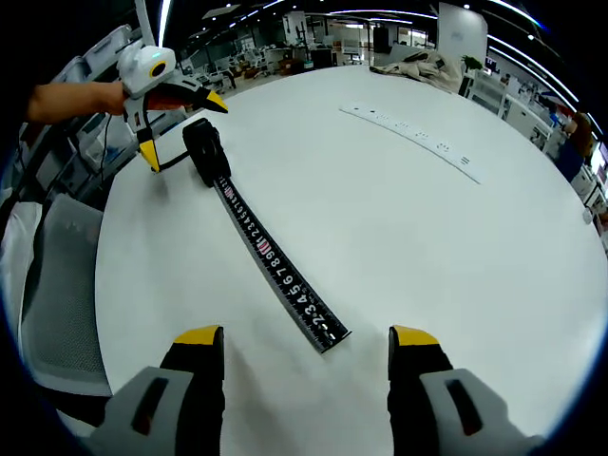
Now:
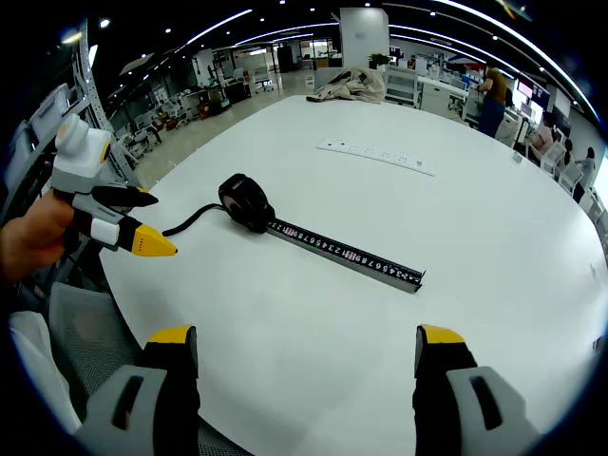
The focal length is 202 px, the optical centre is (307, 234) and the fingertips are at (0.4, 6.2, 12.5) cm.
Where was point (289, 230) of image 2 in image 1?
[229, 190]
